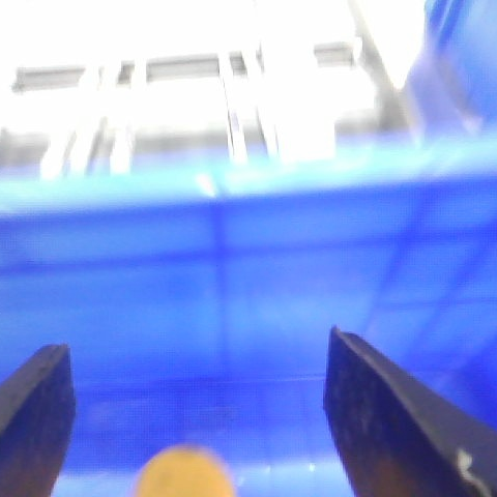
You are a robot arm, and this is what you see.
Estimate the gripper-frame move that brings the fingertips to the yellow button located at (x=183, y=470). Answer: left by 0.2 inches; down by 3.1 inches; forward by 2.0 inches
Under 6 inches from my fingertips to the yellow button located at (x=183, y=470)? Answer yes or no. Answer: yes
